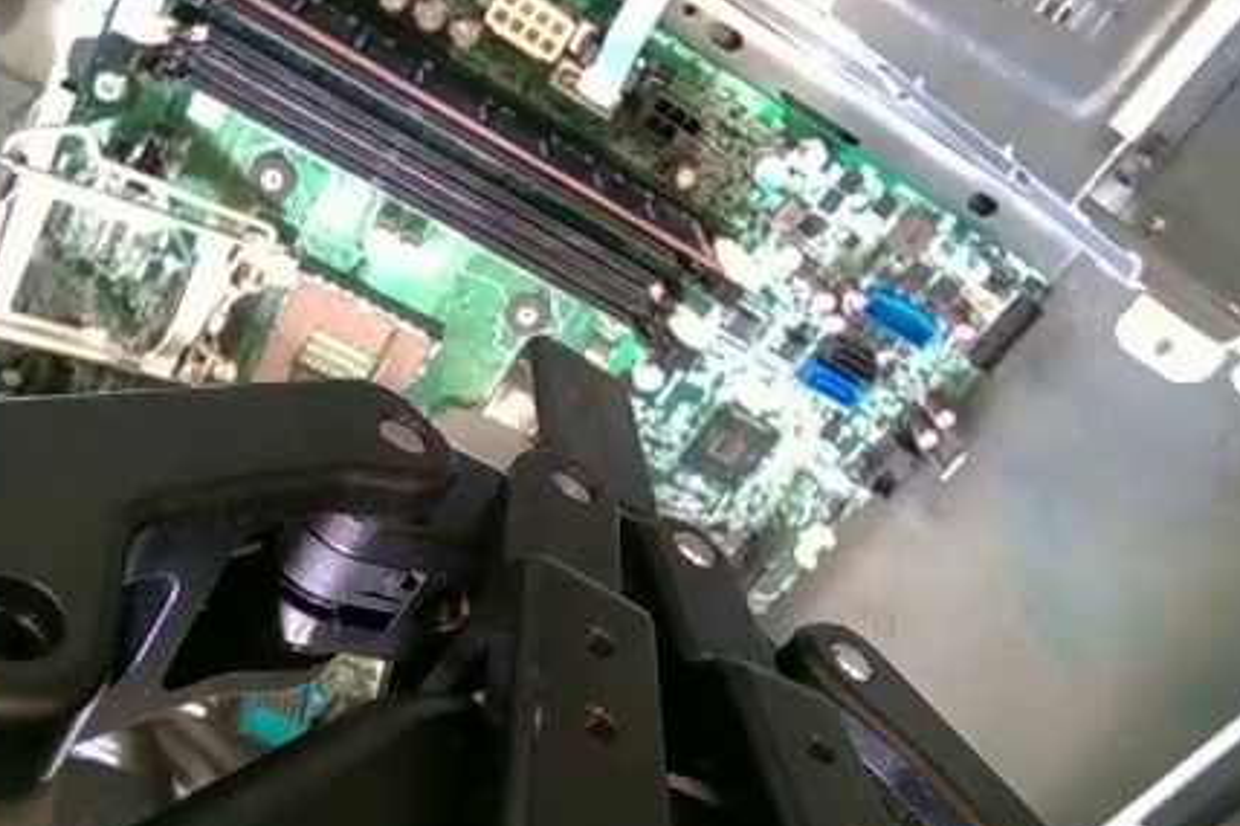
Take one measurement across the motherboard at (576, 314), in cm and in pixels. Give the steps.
Physical size ≈ 24.2 cm
Opposite edges: (92, 67), (899, 480)
Size in pixels = √((899 − 92)² + (480 − 67)²) = 907 px
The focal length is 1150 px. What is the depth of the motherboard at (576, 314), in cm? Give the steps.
Distance from the camera = focal length × physical size / size in pixels = 1150 × 24.2 / 907 = 30.7 cm
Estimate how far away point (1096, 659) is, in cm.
25.1
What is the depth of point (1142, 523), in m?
0.255
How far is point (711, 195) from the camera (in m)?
0.294
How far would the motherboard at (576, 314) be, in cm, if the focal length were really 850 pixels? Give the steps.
Distance from the camera = focal length × physical size / size in pixels = 850 × 24.2 / 907 = 22.7 cm
